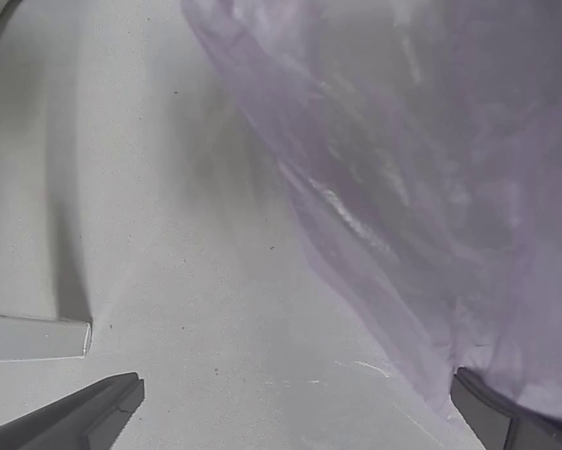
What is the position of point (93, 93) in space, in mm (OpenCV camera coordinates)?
(-187, -128, 291)

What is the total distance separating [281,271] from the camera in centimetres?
24.2

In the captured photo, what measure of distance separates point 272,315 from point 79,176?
20.3 centimetres

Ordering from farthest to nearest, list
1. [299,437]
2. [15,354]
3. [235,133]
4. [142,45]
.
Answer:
[142,45]
[235,133]
[299,437]
[15,354]

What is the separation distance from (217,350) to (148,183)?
0.468 ft

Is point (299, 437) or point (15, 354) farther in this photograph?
point (299, 437)

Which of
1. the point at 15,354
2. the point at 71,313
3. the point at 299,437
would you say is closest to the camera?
the point at 15,354

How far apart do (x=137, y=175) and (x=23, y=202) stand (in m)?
0.12

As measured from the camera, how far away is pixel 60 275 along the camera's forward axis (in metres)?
0.24

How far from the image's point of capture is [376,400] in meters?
0.21

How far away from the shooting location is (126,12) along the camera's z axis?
0.33m

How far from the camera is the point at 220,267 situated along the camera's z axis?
0.24 meters

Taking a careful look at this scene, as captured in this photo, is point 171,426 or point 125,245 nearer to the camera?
point 171,426

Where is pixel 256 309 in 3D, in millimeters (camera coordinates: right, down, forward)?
(-17, 60, 234)

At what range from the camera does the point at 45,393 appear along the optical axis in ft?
0.69

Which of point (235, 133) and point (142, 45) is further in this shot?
point (142, 45)

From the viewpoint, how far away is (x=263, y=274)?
241mm

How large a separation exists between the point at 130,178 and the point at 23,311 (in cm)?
14.3

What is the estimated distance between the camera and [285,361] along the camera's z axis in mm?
223

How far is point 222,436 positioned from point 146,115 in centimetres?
26.9

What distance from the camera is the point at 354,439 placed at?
20.6 centimetres

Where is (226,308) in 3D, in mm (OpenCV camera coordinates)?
(-39, 59, 234)

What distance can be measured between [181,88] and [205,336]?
21.9 centimetres
